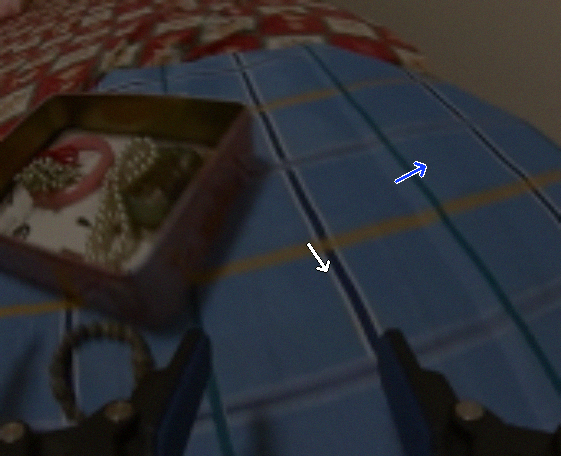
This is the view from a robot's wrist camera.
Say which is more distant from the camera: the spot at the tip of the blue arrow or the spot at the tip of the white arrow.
The spot at the tip of the blue arrow.

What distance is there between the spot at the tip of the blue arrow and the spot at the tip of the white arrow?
10.8 cm.

